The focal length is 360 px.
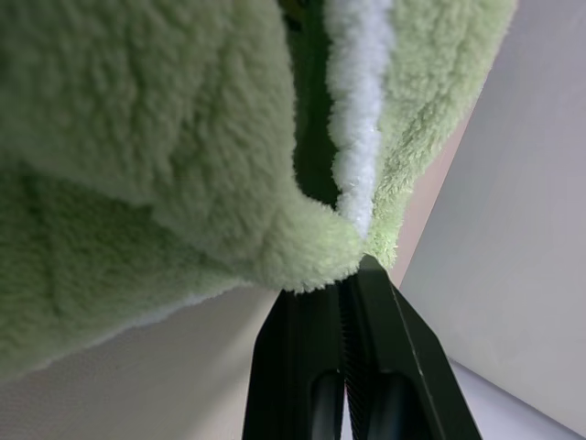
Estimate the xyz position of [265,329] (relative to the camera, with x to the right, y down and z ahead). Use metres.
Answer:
(-0.004, 0.019, 0.062)

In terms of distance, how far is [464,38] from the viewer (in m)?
0.060

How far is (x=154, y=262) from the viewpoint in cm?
5.8

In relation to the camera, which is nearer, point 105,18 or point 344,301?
point 105,18

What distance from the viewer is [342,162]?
66mm

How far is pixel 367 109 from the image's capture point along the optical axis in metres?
0.061

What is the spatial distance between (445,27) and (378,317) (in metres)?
0.049

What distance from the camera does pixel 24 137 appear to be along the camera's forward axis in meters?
0.050

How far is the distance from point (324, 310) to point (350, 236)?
0.047ft

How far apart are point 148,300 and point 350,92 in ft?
0.157

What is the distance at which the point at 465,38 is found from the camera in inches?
2.37

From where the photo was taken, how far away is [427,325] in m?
0.067

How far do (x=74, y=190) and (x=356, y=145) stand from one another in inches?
1.82

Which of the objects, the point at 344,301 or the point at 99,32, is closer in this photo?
the point at 99,32

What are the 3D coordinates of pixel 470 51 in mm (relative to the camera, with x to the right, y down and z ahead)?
(32, -29, 63)

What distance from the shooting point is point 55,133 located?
50 millimetres

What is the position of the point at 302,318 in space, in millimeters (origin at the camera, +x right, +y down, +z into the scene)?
(2, 17, 61)

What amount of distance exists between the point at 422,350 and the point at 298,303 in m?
0.023

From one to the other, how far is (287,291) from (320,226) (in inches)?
0.53

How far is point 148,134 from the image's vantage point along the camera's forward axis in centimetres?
5.2
